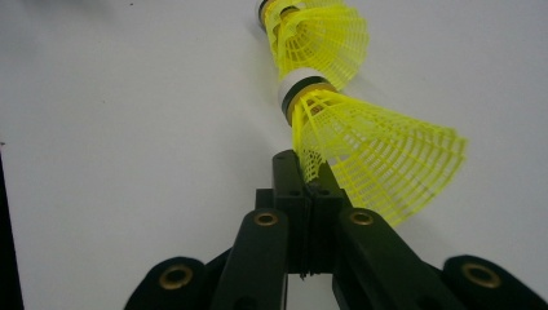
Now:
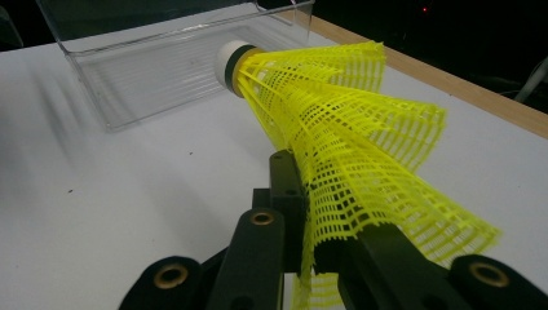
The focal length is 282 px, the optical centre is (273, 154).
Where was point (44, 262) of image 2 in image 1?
[118, 42]
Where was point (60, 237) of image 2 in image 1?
[127, 30]
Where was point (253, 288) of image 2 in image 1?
on the gripper
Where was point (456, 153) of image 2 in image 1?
[472, 14]
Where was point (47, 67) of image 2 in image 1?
out of view
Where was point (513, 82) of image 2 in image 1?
out of view
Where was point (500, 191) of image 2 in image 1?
[503, 44]
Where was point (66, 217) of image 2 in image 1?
[130, 20]
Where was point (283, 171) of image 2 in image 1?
on the gripper
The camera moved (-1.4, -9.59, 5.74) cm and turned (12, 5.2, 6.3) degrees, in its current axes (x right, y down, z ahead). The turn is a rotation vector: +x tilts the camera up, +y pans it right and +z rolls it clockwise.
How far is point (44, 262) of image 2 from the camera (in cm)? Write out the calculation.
Match in image 1: (118, 42)
Lens distortion: small
With the camera's turn undone = (118, 42) rotated by (-12, -5.2, -6.3) degrees = (84, 120)
Parallax in y = 120 − 262 = -142 px
Pixels from centre = 120 − 154 = -34 px
Depth = (focal length × move down − pixels from centre × move ahead) / parallax = (282 × (-9.59) − (-34) × 5.74) / (-142) = (-2704.38 − (-195.16)) / (-142) = -2509.22 / (-142) = 17.7 cm
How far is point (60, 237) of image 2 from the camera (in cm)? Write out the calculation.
Match in image 1: (127, 30)
Lens distortion: small
With the camera's turn undone = (127, 30) rotated by (-12, -5.2, -6.3) degrees = (94, 108)
Parallax in y = 108 − 237 = -129 px
Pixels from centre = 108 − 154 = -46 px
Depth = (focal length × move down − pixels from centre × move ahead) / parallax = (282 × (-9.59) − (-46) × 5.74) / (-129) = (-2704.38 − (-264.04)) / (-129) = -2440.34 / (-129) = 18.9 cm
